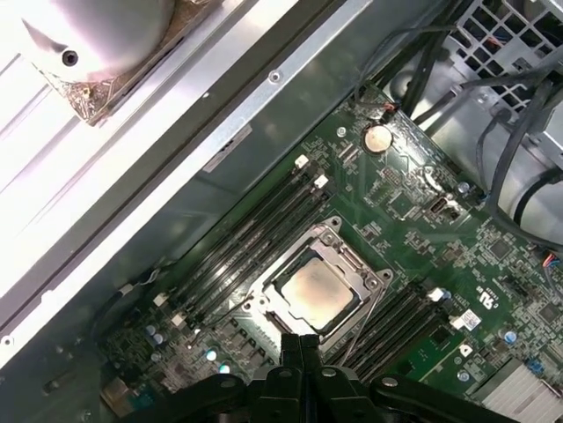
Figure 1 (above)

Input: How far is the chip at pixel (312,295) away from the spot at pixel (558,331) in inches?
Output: 7.2 in
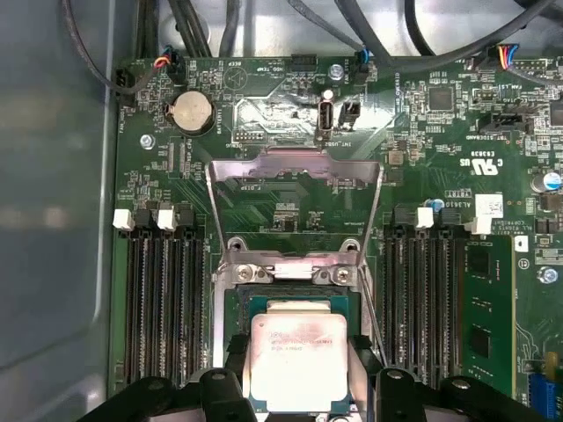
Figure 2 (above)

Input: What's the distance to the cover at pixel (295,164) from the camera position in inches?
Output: 6.7 in
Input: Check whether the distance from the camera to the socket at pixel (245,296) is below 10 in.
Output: Yes
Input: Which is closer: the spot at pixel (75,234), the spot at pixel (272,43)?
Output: The spot at pixel (75,234)
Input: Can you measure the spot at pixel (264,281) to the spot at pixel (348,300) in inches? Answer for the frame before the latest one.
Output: 2.6 in
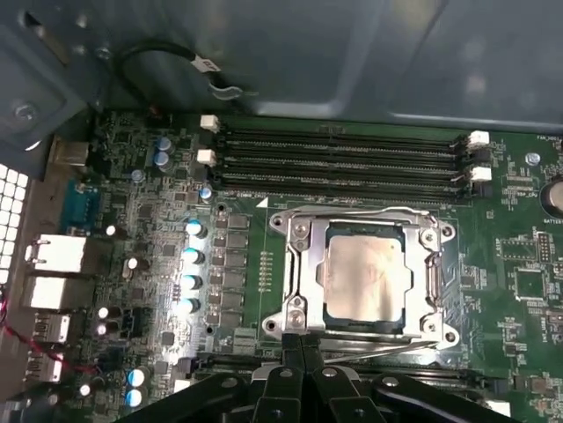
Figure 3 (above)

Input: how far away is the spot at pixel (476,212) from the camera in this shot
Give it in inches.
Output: 7.7 in
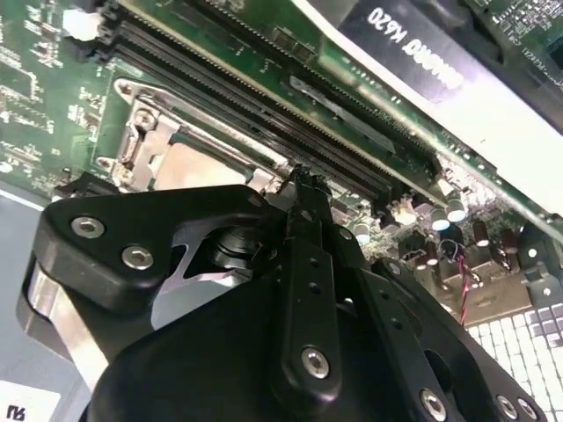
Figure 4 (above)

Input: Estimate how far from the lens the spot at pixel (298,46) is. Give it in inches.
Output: 4.9 in
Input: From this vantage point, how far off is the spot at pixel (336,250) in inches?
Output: 4.4 in
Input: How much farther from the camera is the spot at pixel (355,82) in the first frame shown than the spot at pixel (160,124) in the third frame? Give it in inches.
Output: 1.8 in
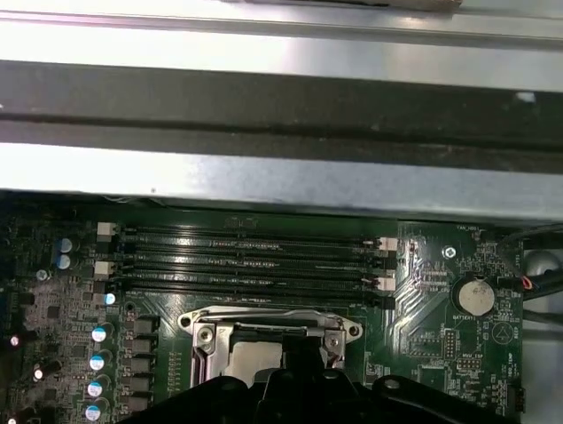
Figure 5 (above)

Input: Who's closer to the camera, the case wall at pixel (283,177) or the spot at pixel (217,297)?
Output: The case wall at pixel (283,177)
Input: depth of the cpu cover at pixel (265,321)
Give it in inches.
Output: 7.6 in
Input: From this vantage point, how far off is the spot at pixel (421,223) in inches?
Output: 7.7 in
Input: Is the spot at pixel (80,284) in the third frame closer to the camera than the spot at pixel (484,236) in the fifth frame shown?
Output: Yes
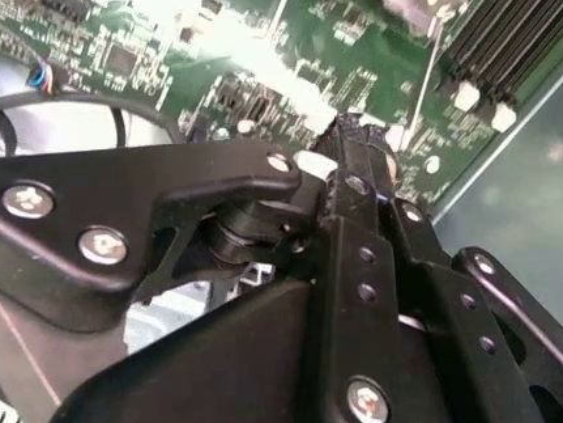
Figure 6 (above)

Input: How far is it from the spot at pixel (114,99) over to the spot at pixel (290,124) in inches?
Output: 3.0 in
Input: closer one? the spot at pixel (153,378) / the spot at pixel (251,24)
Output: The spot at pixel (153,378)
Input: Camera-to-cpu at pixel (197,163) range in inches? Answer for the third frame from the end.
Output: 6.6 in
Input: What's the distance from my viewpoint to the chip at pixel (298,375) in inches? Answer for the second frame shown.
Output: 5.9 in
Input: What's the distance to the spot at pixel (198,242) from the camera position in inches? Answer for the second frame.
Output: 6.7 in
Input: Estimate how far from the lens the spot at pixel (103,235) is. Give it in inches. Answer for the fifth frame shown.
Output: 7.2 in
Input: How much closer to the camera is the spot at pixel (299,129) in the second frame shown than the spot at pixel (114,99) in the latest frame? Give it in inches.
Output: 1.8 in
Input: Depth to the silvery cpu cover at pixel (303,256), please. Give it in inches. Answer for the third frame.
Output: 7.3 in
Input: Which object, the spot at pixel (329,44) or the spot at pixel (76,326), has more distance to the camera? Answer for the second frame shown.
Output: The spot at pixel (329,44)
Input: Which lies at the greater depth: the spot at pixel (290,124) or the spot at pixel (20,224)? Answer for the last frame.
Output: The spot at pixel (290,124)
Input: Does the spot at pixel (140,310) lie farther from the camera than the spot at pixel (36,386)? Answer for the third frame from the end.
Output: No
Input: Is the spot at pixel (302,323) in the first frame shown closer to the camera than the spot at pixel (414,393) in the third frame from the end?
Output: No
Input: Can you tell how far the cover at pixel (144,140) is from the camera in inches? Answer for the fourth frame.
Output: 6.4 in
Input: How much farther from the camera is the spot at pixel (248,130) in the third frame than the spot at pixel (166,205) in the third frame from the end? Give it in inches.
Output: 4.3 in
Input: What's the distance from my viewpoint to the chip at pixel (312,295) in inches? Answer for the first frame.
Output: 10.2 in
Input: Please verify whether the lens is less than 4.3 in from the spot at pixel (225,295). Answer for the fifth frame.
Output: No
